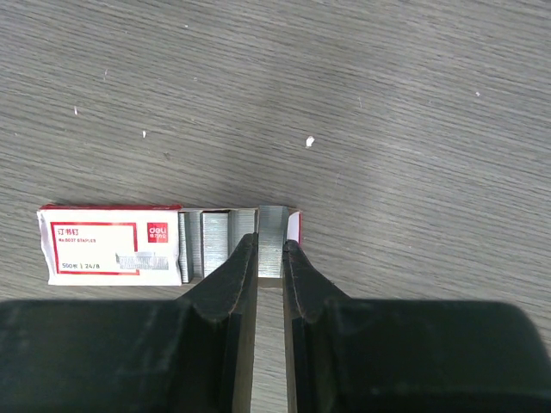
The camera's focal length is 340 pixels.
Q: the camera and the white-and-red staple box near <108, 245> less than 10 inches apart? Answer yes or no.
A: yes
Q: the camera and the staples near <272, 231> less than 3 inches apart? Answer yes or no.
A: no
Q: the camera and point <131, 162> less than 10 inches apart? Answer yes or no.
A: yes
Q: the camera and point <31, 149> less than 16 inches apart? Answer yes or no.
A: yes
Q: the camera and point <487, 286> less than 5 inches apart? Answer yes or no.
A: no
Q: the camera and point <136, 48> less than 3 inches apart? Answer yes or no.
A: no
